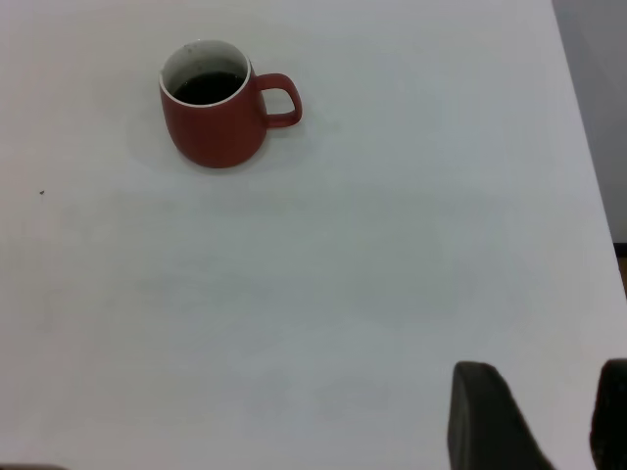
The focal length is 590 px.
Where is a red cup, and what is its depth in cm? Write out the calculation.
Position in the image: (216, 112)
Opposite edges: (183, 46), (259, 148)
Apparent size = √((259 − 183)² + (148 − 46)²) = 127 px
Actual size ≈ 11.4 cm
Depth = focal length × actual size / apparent size = 590 × 11.4 / 127 = 53.0 cm
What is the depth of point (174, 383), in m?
0.47
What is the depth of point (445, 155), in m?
0.57
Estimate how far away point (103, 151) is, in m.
0.58
